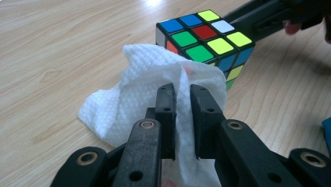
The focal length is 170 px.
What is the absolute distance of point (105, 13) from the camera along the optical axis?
244 millimetres

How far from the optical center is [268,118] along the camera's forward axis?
0.500 ft

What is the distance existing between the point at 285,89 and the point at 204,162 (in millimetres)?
147

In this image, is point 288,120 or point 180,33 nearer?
point 180,33

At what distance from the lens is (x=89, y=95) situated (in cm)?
15.7

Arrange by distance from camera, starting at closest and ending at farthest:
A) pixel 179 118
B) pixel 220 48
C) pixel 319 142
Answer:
pixel 179 118
pixel 220 48
pixel 319 142

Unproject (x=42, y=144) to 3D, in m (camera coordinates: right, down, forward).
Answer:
(-0.094, 0.039, 0.128)

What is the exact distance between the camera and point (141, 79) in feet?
0.33

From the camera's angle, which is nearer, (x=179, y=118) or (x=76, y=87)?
(x=179, y=118)

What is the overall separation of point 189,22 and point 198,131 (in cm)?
9.5

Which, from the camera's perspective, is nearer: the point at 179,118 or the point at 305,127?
the point at 179,118

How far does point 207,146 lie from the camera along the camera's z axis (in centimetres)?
7.4

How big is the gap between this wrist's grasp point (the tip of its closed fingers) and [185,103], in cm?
3.1

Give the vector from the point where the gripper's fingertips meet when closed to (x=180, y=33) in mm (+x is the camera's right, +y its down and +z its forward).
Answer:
(2, -53, 13)

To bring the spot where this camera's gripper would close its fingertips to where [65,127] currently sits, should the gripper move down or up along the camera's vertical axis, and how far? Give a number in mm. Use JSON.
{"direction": "down", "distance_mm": 20}

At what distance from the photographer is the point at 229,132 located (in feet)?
0.20

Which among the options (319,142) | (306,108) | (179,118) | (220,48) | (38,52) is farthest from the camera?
(38,52)

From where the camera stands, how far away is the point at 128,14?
24.4cm

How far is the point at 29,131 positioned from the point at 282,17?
0.22 m

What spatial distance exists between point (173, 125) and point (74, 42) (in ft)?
0.61

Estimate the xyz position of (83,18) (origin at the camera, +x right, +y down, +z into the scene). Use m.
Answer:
(-0.113, -0.103, 0.231)

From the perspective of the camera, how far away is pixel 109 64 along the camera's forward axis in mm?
182

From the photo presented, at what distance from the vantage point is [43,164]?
12.0cm

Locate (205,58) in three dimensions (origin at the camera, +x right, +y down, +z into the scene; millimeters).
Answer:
(26, -24, 112)

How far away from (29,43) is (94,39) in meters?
0.07

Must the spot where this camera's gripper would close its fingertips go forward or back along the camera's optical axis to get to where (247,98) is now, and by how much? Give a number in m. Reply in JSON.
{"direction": "forward", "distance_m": 0.051}

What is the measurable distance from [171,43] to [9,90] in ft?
0.51
